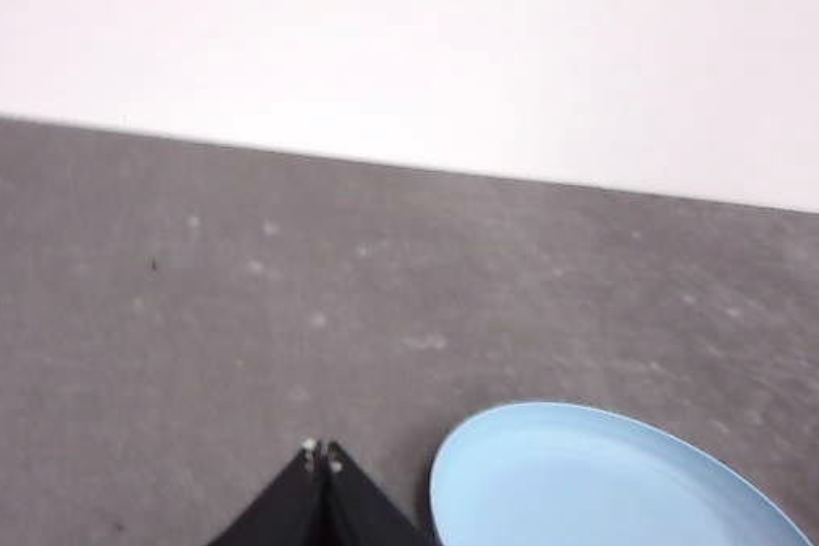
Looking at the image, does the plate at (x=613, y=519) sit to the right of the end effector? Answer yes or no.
Yes

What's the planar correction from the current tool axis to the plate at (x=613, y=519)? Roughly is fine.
Right 16 cm, down 16 cm

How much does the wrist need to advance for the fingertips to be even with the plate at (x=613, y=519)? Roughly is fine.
Approximately 21 cm

